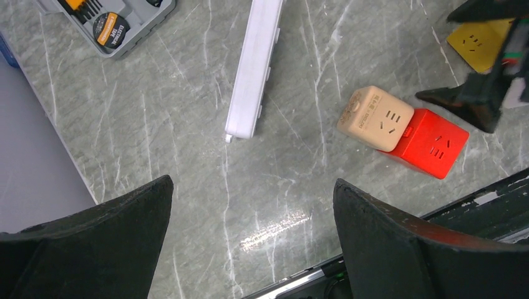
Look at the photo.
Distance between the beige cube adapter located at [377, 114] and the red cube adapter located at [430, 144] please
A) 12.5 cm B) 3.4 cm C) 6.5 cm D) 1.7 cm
C) 6.5 cm

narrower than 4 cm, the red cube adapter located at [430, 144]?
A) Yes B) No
B) No

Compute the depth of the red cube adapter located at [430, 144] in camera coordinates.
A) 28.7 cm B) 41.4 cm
A) 28.7 cm

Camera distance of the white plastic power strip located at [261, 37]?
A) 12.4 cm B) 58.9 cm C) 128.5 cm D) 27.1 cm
D) 27.1 cm

